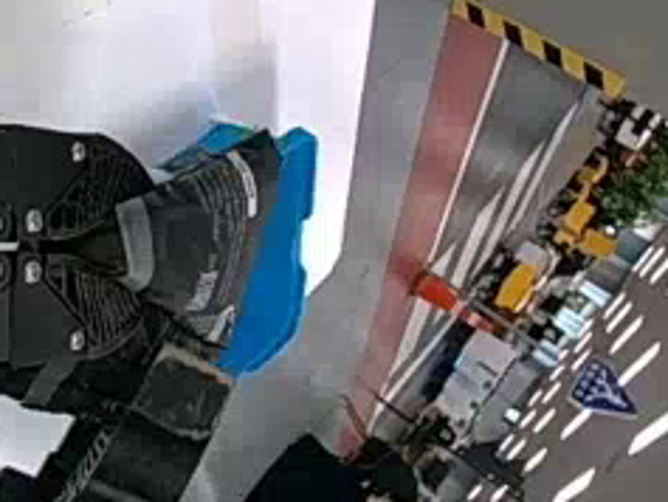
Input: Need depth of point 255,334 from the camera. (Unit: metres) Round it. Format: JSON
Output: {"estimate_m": 0.65}
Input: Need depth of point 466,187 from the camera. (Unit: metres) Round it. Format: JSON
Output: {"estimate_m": 4.61}
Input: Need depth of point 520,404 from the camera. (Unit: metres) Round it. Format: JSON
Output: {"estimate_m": 8.30}
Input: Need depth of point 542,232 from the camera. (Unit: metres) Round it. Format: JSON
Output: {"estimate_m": 9.60}
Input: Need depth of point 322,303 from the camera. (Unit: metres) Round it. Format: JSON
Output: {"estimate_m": 3.48}
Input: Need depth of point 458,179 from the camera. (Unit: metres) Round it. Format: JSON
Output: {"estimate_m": 4.29}
